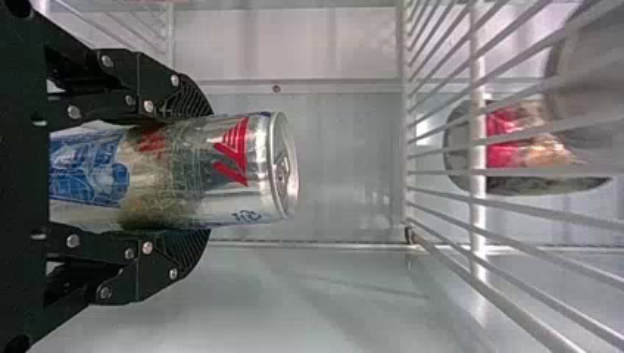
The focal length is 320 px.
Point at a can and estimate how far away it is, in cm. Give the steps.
Position in the image: (200, 172)
Endpoints: (168, 126), (177, 227)
Apparent size = sqrt((177 - 168)^2 + (227 - 126)^2) = 101 px
Physical size: about 4.8 cm
Depth = focal length * physical size / apparent size = 320 * 4.8 / 101 = 15.2 cm
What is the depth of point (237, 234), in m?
0.38
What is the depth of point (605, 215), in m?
0.37
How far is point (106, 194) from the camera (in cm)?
14.7
